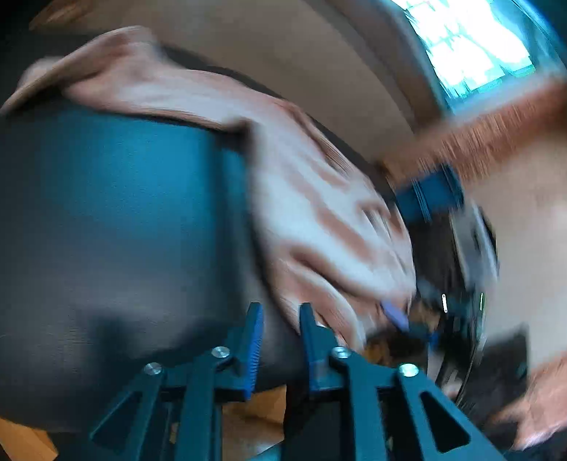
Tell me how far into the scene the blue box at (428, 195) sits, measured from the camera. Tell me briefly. The blue box at (428, 195) is at a depth of 94.7 centimetres.
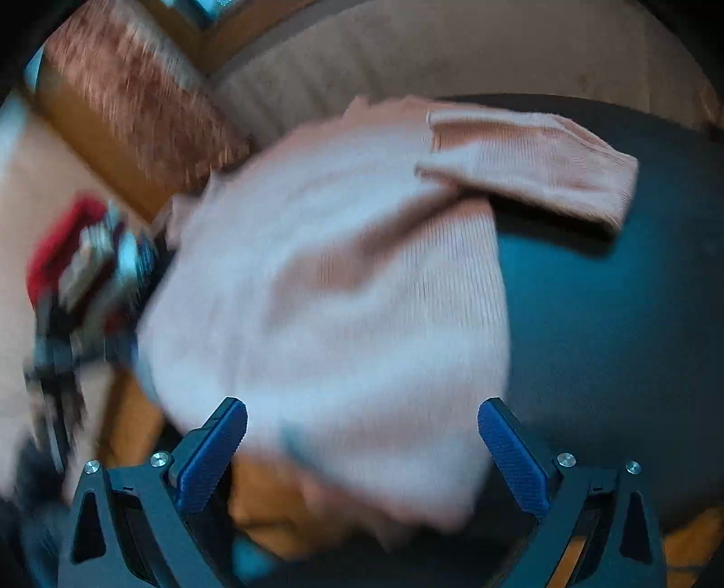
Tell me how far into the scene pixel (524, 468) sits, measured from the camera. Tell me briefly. Pixel (524, 468) is at a depth of 6.5 centimetres.
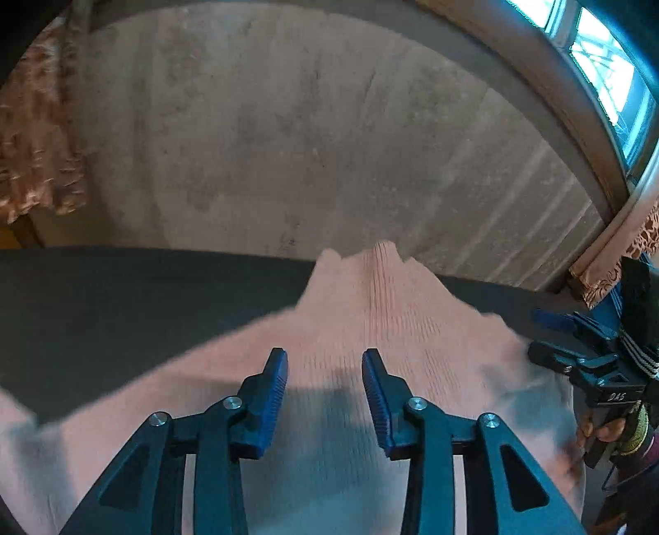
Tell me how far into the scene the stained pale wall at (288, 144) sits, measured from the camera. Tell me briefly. The stained pale wall at (288, 144) is at a depth of 32.3 centimetres.
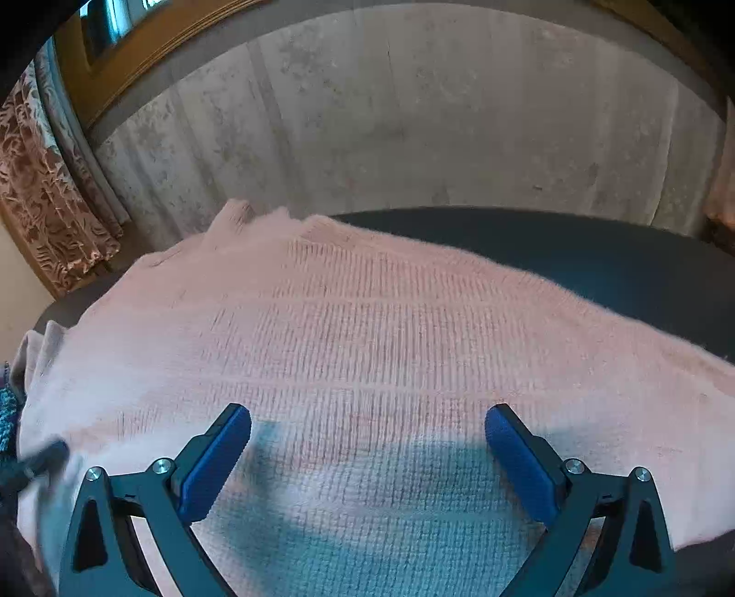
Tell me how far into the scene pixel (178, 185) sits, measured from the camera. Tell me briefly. Pixel (178, 185) is at a depth of 44.8 centimetres.
